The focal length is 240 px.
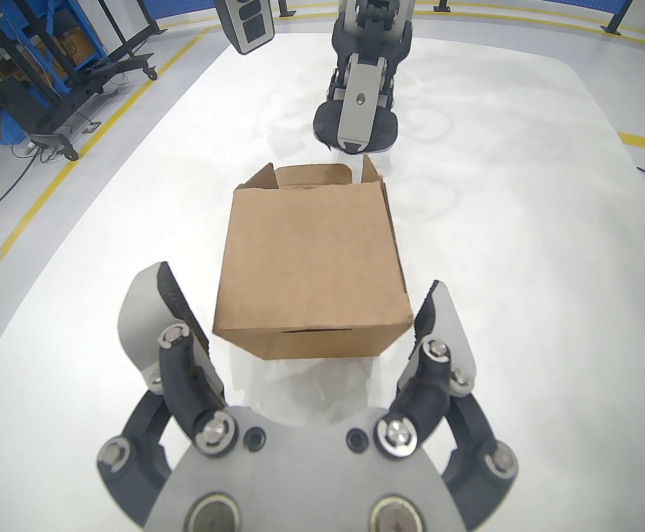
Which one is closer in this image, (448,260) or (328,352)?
(328,352)

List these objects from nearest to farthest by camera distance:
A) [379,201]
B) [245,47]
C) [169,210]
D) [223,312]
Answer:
[223,312], [379,201], [245,47], [169,210]

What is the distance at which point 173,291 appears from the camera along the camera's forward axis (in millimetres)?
95

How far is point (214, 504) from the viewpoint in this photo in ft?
0.154

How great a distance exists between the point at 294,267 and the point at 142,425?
7.5 centimetres

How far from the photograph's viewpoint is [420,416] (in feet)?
0.208

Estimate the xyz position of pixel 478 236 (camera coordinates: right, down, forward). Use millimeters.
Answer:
(146, -29, 202)

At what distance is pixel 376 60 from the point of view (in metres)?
0.135

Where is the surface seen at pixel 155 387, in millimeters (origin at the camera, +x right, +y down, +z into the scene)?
(-47, 36, 73)

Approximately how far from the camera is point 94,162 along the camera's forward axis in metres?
1.396

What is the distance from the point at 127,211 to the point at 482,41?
8.367 ft

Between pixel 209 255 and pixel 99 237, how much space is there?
0.126 meters

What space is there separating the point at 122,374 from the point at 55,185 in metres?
1.923

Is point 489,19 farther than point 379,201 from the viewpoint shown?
Yes

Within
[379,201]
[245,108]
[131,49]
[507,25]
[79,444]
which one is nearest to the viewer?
[379,201]

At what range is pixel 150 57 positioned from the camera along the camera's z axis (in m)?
2.140

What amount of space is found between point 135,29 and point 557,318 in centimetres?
399.6

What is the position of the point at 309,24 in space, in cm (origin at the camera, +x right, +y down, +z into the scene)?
(0.8, -220.6, 203.6)

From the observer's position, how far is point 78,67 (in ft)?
5.960

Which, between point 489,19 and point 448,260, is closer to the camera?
point 448,260

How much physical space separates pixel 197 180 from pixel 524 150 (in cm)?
36.0

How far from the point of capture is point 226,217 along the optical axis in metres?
0.232

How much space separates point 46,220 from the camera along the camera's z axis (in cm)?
120.7
